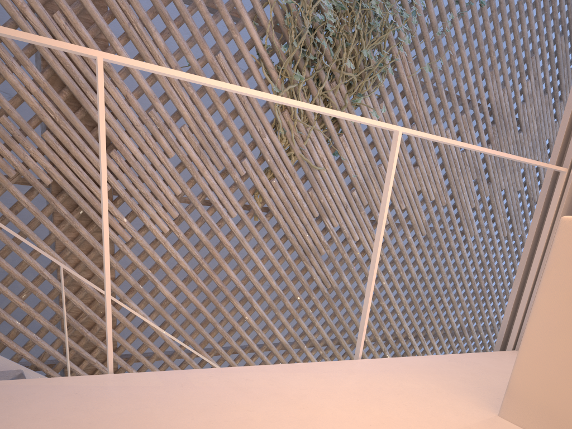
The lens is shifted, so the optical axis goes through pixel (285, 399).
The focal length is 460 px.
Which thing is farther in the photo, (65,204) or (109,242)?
(109,242)

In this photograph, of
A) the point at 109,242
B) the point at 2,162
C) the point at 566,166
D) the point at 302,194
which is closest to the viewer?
the point at 566,166

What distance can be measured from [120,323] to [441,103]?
2350 mm

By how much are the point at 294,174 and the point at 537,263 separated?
4.91ft

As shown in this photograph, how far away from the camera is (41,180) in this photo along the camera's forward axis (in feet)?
6.00

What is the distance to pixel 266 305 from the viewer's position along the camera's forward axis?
4.17 m

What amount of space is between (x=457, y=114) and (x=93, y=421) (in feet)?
10.2

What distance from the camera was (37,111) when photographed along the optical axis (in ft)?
5.56

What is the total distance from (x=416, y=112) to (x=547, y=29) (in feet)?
4.19

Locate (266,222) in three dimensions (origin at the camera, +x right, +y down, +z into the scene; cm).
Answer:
(-10, -92, 238)

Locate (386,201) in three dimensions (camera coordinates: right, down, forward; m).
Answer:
(0.21, -0.42, 0.97)

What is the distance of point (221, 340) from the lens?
8.45ft

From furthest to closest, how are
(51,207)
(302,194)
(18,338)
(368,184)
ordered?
(18,338) > (368,184) > (302,194) > (51,207)

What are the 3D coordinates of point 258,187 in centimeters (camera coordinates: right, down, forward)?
(-14, -105, 229)

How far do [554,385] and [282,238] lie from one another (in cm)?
204

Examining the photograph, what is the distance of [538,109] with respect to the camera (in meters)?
3.23

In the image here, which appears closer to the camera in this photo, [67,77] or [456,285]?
[67,77]

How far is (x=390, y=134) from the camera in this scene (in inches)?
103

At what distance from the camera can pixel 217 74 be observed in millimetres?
1995

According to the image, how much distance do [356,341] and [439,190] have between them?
111 centimetres

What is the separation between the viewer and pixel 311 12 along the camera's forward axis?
204 centimetres

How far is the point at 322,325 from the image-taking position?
2.96m

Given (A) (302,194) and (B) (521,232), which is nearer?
(A) (302,194)
